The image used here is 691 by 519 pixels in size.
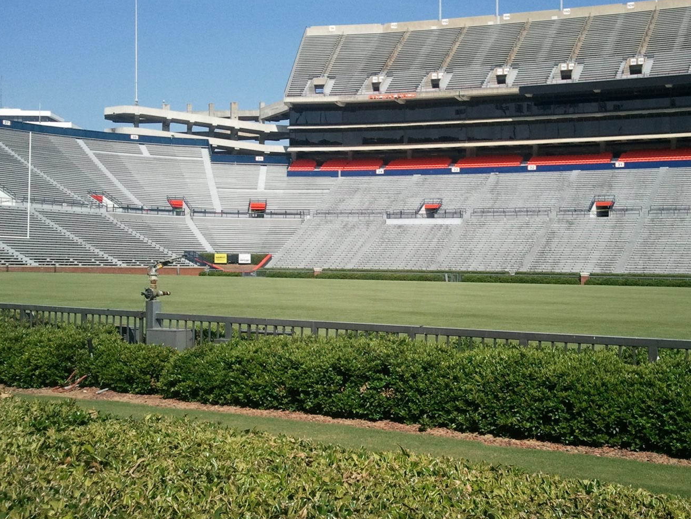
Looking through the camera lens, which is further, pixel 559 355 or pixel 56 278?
pixel 56 278

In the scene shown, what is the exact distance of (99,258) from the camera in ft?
196

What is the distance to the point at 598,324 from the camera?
21975 millimetres

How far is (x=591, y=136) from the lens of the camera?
72107 millimetres

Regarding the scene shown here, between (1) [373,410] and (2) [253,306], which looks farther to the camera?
(2) [253,306]

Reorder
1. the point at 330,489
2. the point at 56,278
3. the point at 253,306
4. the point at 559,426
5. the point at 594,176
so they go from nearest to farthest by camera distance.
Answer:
1. the point at 330,489
2. the point at 559,426
3. the point at 253,306
4. the point at 56,278
5. the point at 594,176

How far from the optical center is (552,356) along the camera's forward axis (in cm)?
964

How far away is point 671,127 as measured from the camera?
227 ft

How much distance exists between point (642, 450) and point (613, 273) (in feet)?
154

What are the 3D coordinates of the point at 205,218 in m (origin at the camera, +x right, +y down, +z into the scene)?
(-13.73, -4.06, 74.80)

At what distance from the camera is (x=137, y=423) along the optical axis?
672 centimetres

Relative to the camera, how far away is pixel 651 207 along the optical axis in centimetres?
6099

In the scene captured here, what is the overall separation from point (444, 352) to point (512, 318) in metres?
13.7

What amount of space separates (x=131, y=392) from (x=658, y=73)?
67956 mm

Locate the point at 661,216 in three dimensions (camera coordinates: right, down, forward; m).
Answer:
(24.80, -3.37, 59.57)

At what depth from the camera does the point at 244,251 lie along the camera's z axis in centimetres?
7008

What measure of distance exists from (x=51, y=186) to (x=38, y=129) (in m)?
11.7

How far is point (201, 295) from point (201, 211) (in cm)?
4353

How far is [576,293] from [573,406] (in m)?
31.0

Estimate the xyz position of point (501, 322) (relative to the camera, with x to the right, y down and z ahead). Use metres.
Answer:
(4.54, 1.83, 22.05)

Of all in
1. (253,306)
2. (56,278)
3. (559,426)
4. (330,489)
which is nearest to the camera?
(330,489)

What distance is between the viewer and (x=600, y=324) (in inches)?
872

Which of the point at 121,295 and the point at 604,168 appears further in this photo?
the point at 604,168
